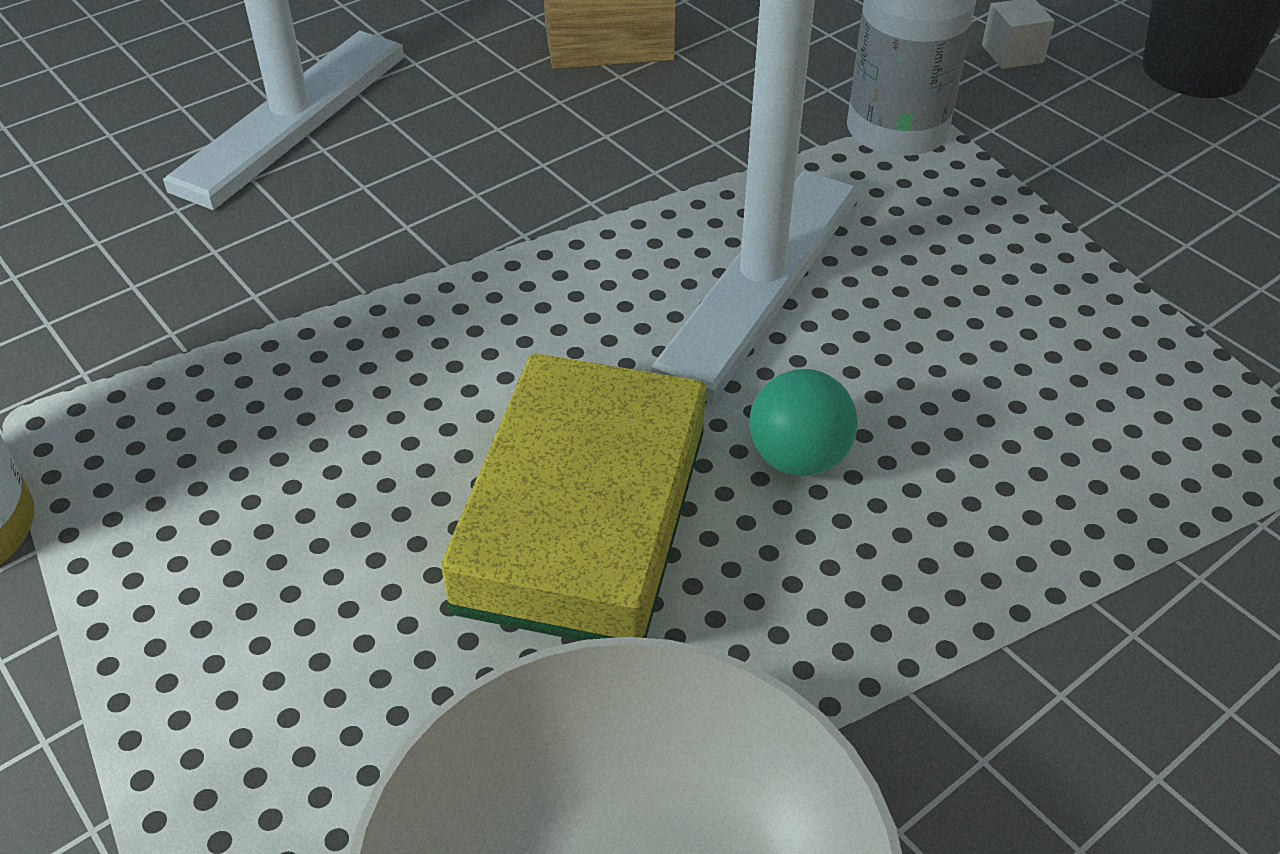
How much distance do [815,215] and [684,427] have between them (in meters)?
0.171

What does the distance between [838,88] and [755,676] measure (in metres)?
0.412

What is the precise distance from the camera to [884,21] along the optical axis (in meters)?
0.636

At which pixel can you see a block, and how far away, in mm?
(1017, 33), 726 mm

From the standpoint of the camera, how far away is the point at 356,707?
1.505 feet

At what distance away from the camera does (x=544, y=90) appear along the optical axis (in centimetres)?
72.5

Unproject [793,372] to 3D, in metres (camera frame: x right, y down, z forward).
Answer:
(0.060, -0.021, 0.516)

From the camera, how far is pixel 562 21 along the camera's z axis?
0.718 m

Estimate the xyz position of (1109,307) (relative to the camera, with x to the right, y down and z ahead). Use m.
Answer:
(0.216, -0.055, 0.603)

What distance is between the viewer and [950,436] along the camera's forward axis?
0.548m

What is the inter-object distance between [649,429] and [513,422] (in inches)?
2.09

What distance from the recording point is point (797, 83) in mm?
523

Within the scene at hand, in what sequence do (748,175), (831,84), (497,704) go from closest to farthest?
(497,704), (748,175), (831,84)

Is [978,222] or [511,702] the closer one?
[511,702]

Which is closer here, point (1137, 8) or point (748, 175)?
point (748, 175)

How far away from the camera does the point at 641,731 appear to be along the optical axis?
436 mm

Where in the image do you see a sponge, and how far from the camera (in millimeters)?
(577, 501), 484 millimeters

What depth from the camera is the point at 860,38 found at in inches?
26.01

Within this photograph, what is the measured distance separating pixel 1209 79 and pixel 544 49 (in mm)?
367
